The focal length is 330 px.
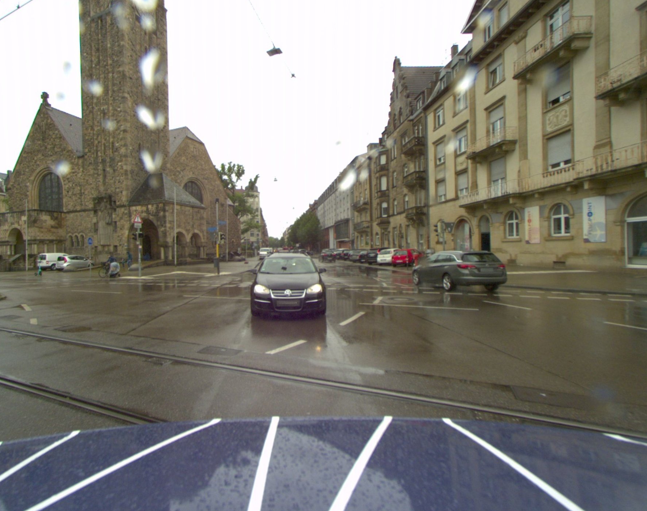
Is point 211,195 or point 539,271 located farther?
point 211,195

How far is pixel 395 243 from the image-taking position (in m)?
45.4

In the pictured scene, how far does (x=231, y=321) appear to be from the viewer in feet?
25.1

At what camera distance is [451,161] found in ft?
102

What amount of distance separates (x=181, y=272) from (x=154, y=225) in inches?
581

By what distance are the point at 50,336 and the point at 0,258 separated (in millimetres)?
43526

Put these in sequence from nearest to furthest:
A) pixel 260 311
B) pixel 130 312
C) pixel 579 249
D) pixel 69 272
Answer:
pixel 260 311, pixel 130 312, pixel 579 249, pixel 69 272

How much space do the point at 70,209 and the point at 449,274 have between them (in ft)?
139

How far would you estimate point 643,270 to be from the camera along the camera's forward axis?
16664 mm

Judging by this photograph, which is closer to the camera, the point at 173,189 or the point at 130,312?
the point at 130,312

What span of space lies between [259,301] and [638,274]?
1754 cm

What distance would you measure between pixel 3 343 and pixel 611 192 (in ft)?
76.0

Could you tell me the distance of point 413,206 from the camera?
39.1 m

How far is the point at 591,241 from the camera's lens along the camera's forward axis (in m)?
18.7

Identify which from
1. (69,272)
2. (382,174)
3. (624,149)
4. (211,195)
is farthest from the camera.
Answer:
(211,195)

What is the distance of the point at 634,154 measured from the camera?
615 inches

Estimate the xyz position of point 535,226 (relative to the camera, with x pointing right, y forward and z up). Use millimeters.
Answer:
(12424, 22109, 1770)

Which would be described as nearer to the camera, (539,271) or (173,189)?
(539,271)

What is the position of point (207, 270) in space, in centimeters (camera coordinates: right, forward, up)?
(-1028, 2780, -131)

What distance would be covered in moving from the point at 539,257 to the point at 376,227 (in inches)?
1249

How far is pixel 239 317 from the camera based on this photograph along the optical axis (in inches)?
318

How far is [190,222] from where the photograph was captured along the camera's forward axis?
35632 millimetres

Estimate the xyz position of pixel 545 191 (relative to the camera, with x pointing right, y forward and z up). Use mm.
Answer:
(12149, 20696, 3605)
